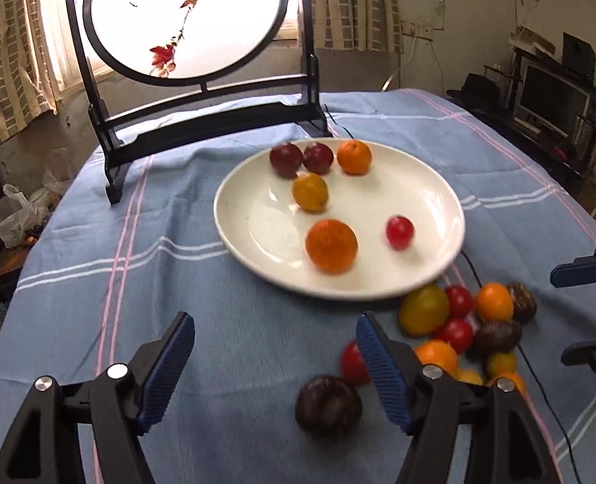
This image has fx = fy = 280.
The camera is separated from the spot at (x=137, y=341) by 186 mm.
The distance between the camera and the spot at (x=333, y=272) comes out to 232 mm.
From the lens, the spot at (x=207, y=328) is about 199 mm away.
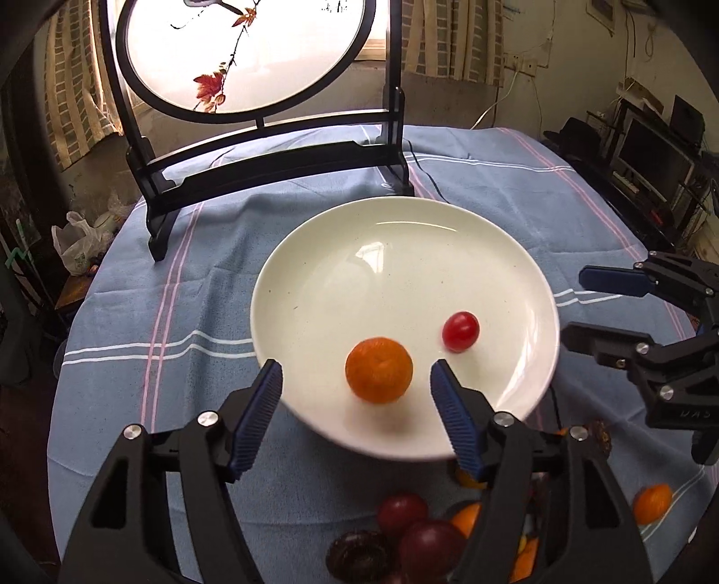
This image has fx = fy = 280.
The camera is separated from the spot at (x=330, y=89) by 784 mm.
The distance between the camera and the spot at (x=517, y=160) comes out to 447 mm.
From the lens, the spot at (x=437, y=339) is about 214 mm away.
